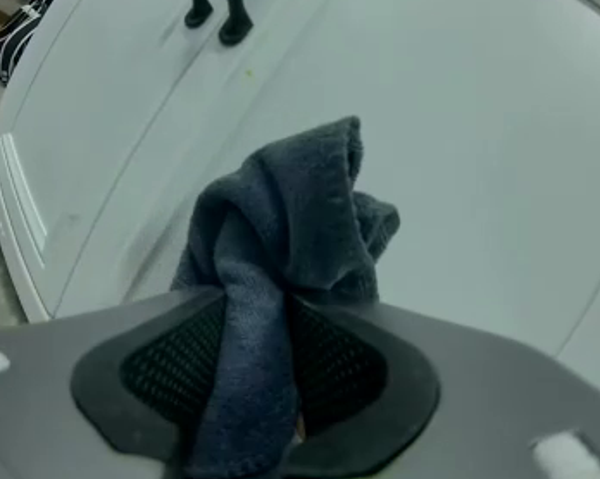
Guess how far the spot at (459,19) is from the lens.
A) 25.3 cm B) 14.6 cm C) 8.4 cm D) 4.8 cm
C) 8.4 cm

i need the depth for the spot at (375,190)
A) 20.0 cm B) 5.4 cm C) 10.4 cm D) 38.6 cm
C) 10.4 cm

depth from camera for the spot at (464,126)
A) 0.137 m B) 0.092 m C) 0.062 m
B) 0.092 m

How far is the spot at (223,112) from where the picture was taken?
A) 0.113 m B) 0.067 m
A) 0.113 m

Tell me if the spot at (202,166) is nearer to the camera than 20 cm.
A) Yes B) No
A) Yes

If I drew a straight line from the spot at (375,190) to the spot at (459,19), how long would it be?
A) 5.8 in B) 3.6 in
B) 3.6 in

